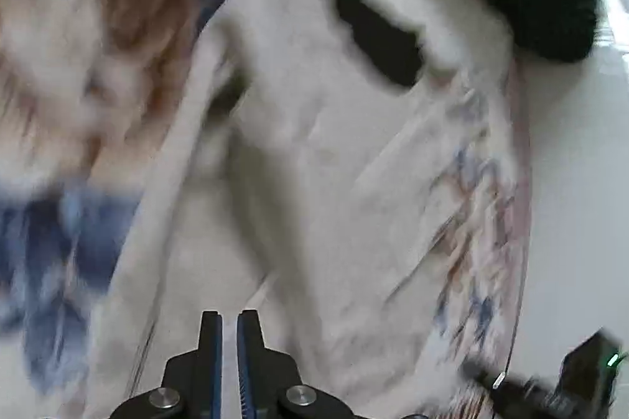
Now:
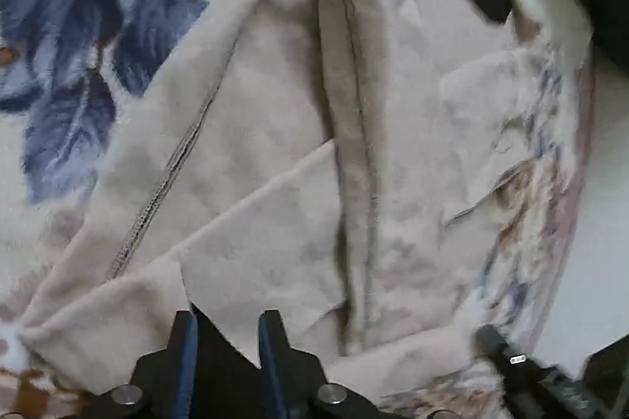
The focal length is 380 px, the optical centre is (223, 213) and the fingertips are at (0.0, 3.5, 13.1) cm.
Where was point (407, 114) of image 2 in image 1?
[329, 232]
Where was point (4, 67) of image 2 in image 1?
out of view
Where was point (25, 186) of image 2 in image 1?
[33, 387]
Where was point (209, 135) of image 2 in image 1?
[168, 311]
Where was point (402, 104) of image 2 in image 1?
[324, 226]
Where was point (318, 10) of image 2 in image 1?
[233, 166]
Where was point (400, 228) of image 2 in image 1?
[343, 324]
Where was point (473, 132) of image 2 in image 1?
[399, 209]
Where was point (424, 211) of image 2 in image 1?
[363, 302]
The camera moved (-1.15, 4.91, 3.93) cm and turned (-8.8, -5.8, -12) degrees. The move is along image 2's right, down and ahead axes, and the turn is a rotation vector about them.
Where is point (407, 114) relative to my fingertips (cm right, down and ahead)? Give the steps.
In image 1: (329, 232)
Lens distortion: too large to triangulate
Estimated depth: about 19.9 cm
Right of the camera: about 10.7 cm
Down from the camera: about -5.8 cm
From the fingertips = (right, down, depth) - fingertips = (10.7, -5.8, 19.9) - (0.0, 3.5, 13.1) = (10.7, -9.3, 6.8) cm
Would the fingertips close on that exact spot? no
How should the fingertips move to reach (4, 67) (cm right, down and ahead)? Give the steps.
In image 1: out of view, so can't triangulate
Estimated depth: about 11.5 cm
Right of the camera: about -8.0 cm
Down from the camera: about -5.4 cm
From the fingertips = (right, down, depth) - fingertips = (-8.0, -5.4, 11.5) - (0.0, 3.5, 13.1) = (-8.0, -8.9, -1.6) cm
Would the fingertips close on that exact spot? no
